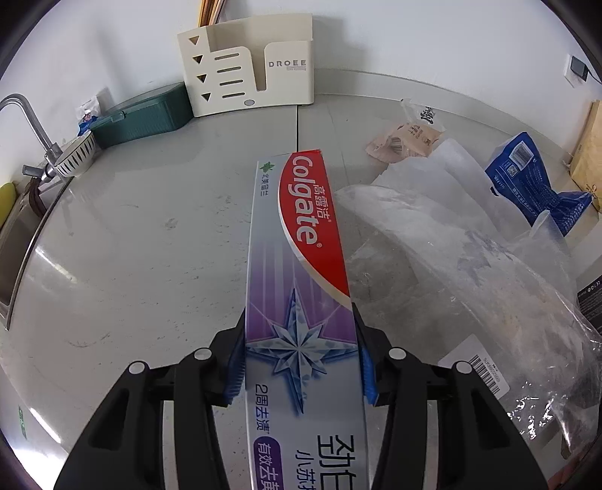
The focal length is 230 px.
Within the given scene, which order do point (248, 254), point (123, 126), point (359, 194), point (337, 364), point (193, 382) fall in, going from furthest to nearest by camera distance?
point (123, 126), point (359, 194), point (248, 254), point (337, 364), point (193, 382)

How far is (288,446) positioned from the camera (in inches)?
2.56

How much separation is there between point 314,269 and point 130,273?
175 mm

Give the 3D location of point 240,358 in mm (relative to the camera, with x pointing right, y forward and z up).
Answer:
(-25, 85, -43)

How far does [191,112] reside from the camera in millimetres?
319

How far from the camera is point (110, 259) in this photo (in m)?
0.181

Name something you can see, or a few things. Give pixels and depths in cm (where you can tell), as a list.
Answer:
- cream organiser [248,63]: 25.5 cm
- blue packet [534,177]
- long Colgate toothpaste box [301,264]: 11.4 cm
- grey counter [131,245]: 18.8 cm
- beige wrapper [406,143]: 19.2 cm

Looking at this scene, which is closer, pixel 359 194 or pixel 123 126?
pixel 359 194

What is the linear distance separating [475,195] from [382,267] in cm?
10.1

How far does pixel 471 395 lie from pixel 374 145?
283 mm

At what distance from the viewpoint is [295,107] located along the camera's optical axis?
12.84 inches

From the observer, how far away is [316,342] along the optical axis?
0.092 metres

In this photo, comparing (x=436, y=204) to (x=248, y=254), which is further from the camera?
(x=436, y=204)

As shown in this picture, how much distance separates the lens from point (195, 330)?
14.6cm

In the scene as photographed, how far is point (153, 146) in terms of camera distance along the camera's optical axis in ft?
0.961

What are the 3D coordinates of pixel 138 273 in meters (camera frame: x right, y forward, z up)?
(-0.147, 0.172, -0.018)

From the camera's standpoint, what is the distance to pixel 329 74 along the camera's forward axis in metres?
0.335

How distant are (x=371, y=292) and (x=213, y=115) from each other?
37.1 centimetres
